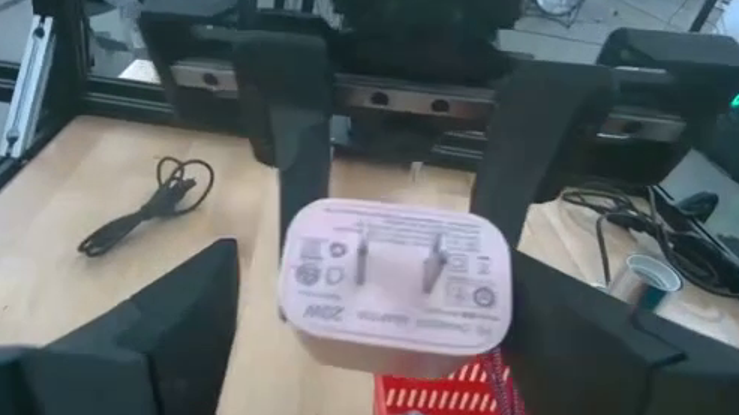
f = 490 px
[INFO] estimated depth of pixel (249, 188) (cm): 49.0
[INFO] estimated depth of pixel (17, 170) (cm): 43.8
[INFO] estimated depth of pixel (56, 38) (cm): 48.2
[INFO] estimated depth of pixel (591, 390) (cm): 7.7
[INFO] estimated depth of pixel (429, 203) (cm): 54.1
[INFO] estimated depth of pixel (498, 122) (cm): 15.1
